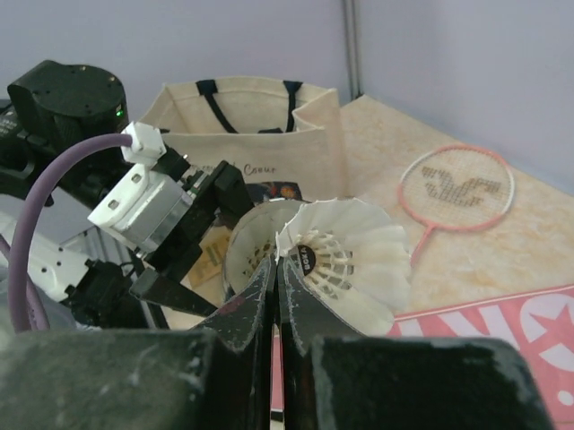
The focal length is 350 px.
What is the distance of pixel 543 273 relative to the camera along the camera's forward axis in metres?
0.528

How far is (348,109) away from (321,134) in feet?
1.681

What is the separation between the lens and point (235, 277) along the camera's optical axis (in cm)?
17.2

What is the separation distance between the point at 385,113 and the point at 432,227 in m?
0.389

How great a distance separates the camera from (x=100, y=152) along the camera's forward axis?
0.253 metres

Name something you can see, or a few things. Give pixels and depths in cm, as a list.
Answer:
- white shuttlecock [358,255]: 16.9 cm

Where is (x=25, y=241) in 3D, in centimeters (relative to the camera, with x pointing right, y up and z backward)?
(-11.5, -1.0, -15.3)

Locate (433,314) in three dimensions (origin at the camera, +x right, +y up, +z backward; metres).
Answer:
(0.214, -0.141, -0.510)

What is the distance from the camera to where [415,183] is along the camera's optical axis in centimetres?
70.4

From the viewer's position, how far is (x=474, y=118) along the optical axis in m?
0.718

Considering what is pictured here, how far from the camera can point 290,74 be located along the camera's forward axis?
0.873 m

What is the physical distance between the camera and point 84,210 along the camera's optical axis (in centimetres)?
79.5

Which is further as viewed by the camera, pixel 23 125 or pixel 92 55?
pixel 92 55

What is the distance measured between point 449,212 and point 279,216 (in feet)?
1.783

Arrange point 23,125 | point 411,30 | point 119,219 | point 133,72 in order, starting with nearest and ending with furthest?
point 119,219 → point 23,125 → point 133,72 → point 411,30

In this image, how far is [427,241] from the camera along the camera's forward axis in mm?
610

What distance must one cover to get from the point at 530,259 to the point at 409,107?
1.548 ft

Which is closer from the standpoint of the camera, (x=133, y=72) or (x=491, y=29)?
(x=491, y=29)
